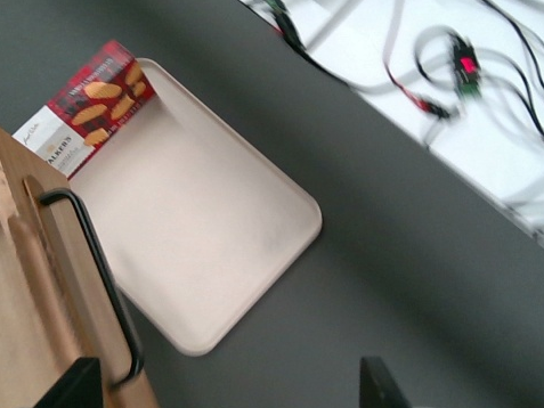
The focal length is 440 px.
Tell me how far into the scene point (x=498, y=116) sits, measured from the camera. (Unit: cm) Answer: about 64.8 centimeters
Need depth of point (x=15, y=308) from the camera. (Unit: cm) Answer: about 31.4 centimeters
distance camera point (x=299, y=51)
(Unit: cm) Answer: about 67.2 centimeters
For this image, determine the depth of point (x=386, y=291). (Unit: cm) Answer: about 59.7 centimeters
Point (x=398, y=81): more than 30 centimeters from the lens or not? Answer: yes
